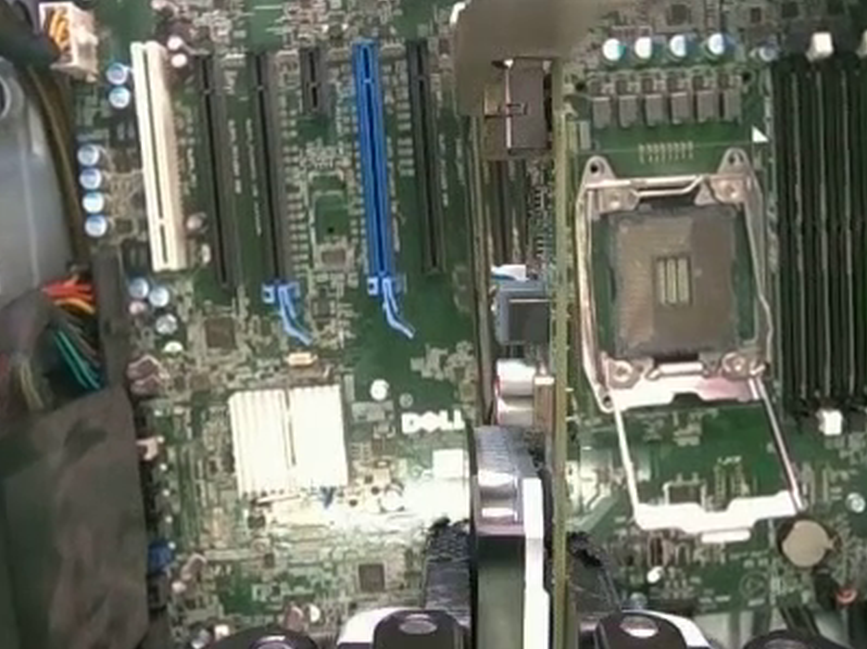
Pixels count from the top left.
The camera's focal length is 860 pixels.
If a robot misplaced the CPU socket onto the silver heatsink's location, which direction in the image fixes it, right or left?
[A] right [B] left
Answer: [A] right
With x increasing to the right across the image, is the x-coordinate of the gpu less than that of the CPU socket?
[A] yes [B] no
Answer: [A] yes
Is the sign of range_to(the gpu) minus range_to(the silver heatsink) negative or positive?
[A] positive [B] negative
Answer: [B] negative
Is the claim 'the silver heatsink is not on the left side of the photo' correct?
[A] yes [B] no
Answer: [B] no
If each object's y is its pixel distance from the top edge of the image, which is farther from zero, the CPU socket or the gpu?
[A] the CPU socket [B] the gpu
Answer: [B] the gpu
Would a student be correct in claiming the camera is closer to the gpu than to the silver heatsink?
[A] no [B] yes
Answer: [B] yes
